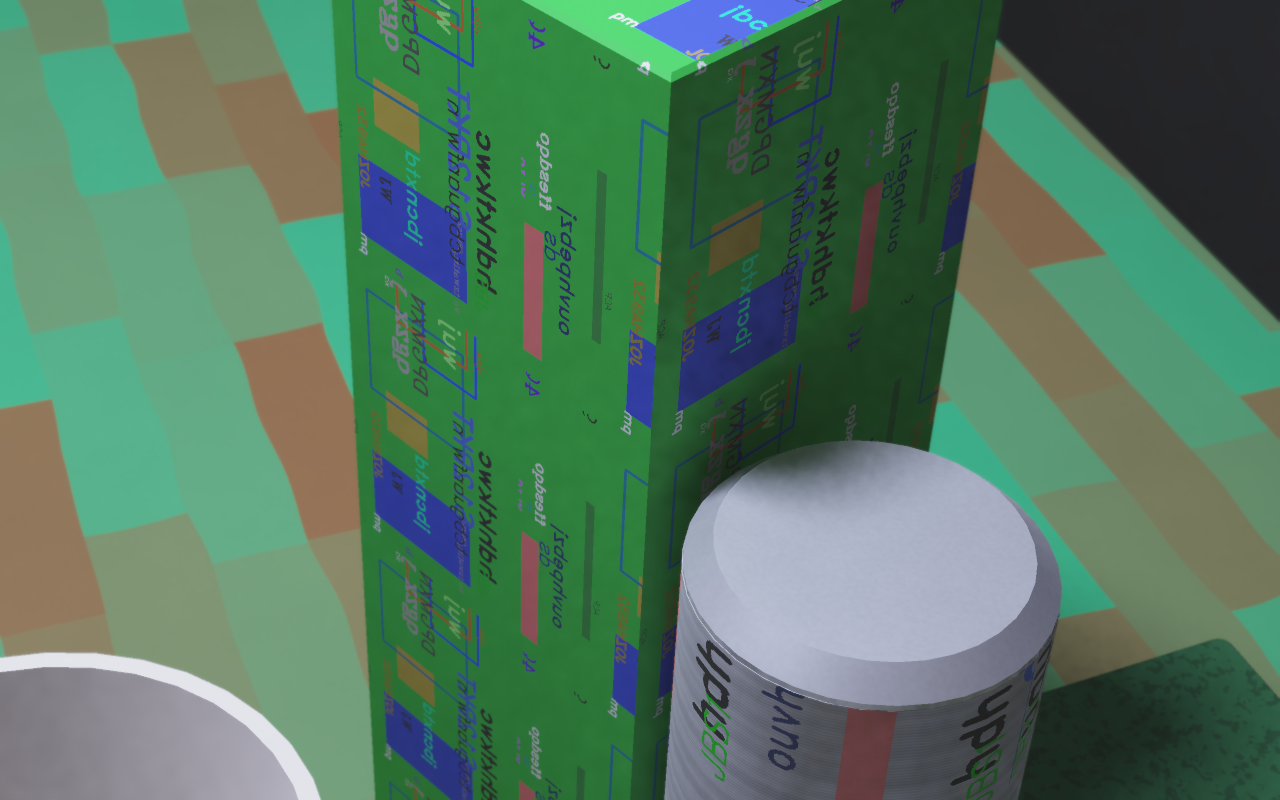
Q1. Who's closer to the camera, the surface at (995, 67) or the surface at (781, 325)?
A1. The surface at (781, 325).

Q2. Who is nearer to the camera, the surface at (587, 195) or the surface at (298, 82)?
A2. The surface at (587, 195).

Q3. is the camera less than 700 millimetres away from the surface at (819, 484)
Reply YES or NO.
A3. YES.

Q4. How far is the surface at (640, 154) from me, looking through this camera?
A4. Approximately 283 millimetres.

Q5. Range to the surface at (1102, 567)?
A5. Approximately 497 millimetres.

